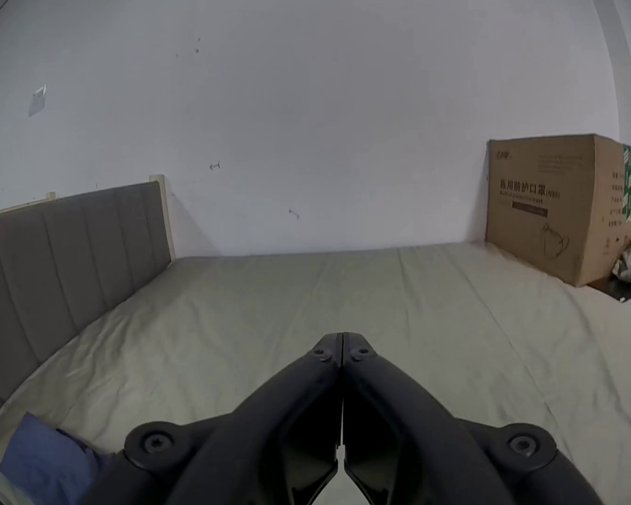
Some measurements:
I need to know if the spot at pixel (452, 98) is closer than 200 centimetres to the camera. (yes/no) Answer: yes
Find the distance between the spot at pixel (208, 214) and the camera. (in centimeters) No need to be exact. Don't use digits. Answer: one hundred ten centimetres
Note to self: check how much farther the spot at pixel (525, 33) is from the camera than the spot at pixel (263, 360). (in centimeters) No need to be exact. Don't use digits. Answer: twenty-four centimetres
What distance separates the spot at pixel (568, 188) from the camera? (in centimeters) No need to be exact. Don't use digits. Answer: fifty-seven centimetres
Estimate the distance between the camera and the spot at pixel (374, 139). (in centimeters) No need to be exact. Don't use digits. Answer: one hundred centimetres
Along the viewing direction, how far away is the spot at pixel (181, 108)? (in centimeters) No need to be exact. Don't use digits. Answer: ninety-five centimetres
